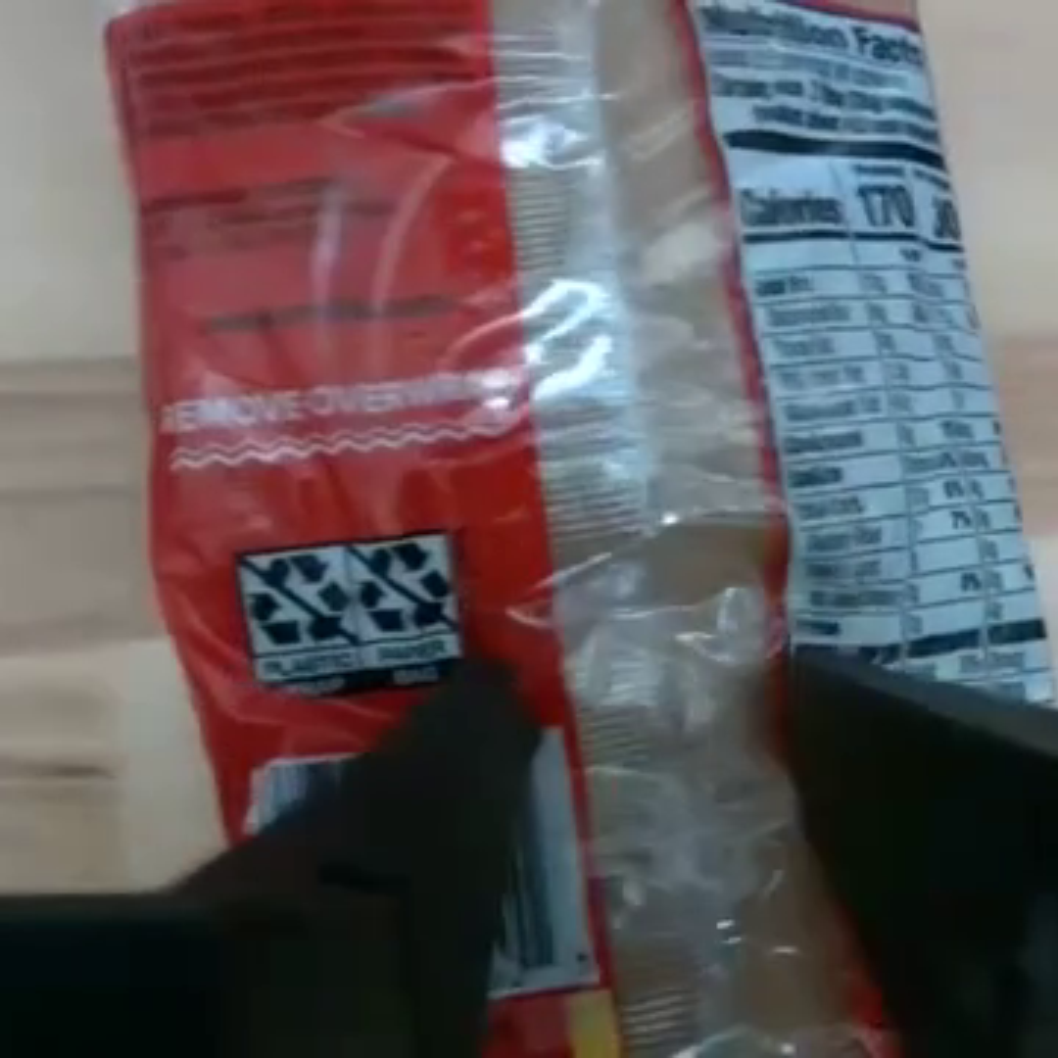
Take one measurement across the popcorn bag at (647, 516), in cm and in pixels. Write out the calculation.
Physical size ≈ 8.3 cm
Edge pixels: (153, 561), (1008, 484)
Size in pixels = √((1008 - 153)² + (561 - 484)²) = 858 px
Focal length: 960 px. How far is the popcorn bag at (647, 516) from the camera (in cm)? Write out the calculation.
Depth = focal length · physical size / size in pixels = 960 · 8.3 / 858 = 9.3 cm
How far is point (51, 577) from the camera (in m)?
0.101
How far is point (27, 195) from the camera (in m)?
0.104
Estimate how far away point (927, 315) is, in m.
0.095
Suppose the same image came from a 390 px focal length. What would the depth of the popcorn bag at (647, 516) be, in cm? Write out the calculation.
Depth = focal length · physical size / size in pixels = 390 · 8.3 / 858 = 3.8 cm
